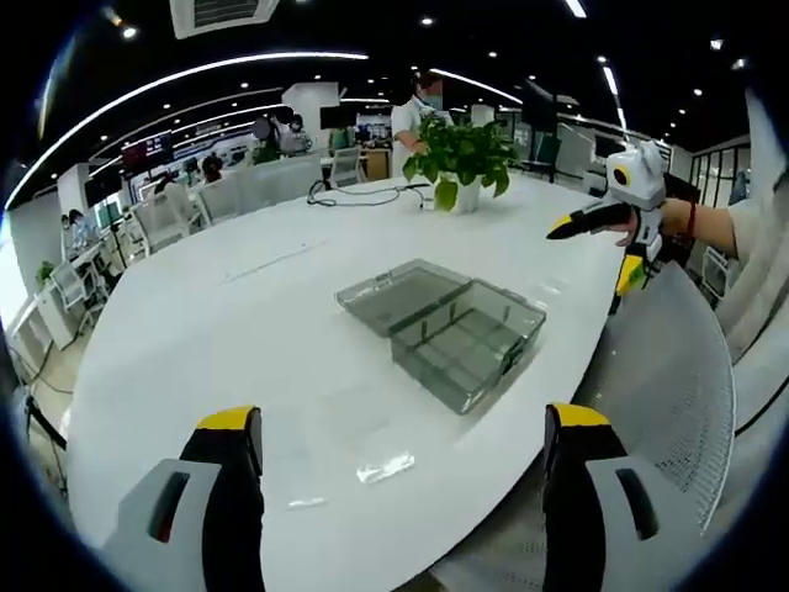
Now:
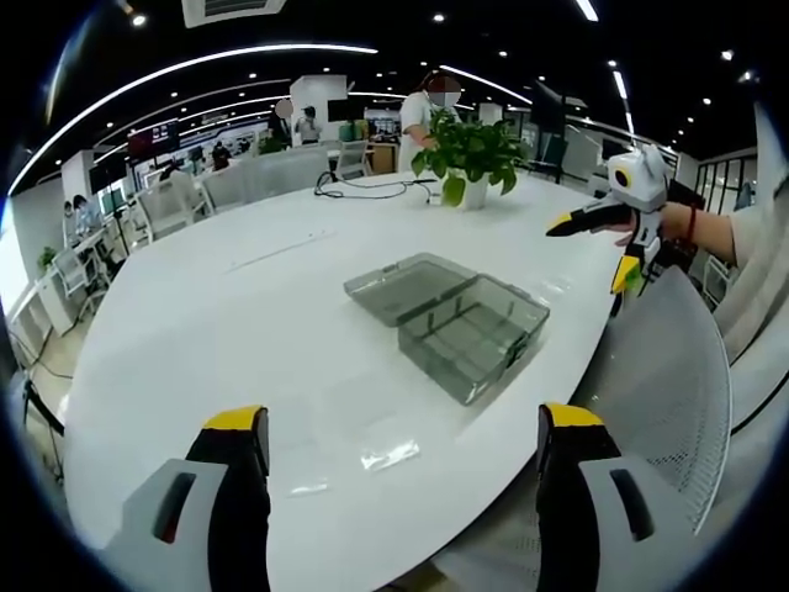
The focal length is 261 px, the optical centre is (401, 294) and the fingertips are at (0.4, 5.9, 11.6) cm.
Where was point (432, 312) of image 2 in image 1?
[425, 320]
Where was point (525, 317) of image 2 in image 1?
[522, 322]
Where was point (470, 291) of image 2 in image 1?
[464, 297]
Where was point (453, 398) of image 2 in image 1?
[447, 408]
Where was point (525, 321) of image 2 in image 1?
[522, 325]
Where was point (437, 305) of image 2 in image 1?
[430, 312]
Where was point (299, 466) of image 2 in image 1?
[294, 477]
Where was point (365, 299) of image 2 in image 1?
[358, 308]
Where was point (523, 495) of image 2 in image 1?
[525, 500]
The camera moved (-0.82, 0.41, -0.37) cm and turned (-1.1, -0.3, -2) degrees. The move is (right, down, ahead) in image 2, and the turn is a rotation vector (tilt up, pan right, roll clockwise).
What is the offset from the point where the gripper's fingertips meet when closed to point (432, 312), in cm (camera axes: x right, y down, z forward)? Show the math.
Same point in image 1: (425, 320)
Lens distortion: small
Without the rotation = (425, 320) rotated by (1.1, 0.3, 2) degrees = (426, 316)
Disparity in x = 426 - 432 = -6 px, too small to triangulate
Estimated depth ≈ 31.7 cm
Right of the camera = (x - centre x) · depth / focal length = (432 - 401) · 31.7 / 261 = 3.8 cm
Down from the camera = (y - centre y) · depth / focal length = (312 - 294) · 31.7 / 261 = 2.2 cm
Offset = (right, down, depth) - fingertips = (3.8, 2.2, 31.7) - (0.4, 5.9, 11.6) = (3.4, -3.7, 20.1) cm
Between the fingers? no
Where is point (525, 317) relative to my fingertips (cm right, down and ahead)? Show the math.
Same point in image 1: (522, 322)
Lens distortion: small
Without the rotation = (522, 322) rotated by (1.1, 0.3, 2) degrees = (522, 321)
Disparity in y = 321 - 317 = 4 px, too small to triangulate
Estimated depth ≈ 31.7 cm
Right of the camera ≈ 16.6 cm
Down from the camera ≈ 3.0 cm
Offset = (right, down, depth) - fingertips = (16.6, 3.0, 31.7) - (0.4, 5.9, 11.6) = (16.2, -2.9, 20.1) cm
Between the fingers? no
